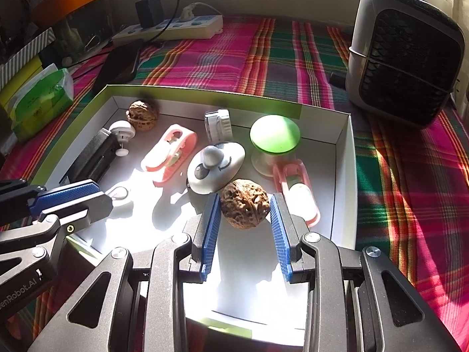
Question: Rebuilding this photo as paper cutout layers, should the walnut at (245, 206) be placed in front of the power strip?
Answer: yes

Question: Suppose a cable pulls the power strip and the walnut toward the lens at the same speed. Does the walnut arrive first?
Answer: yes

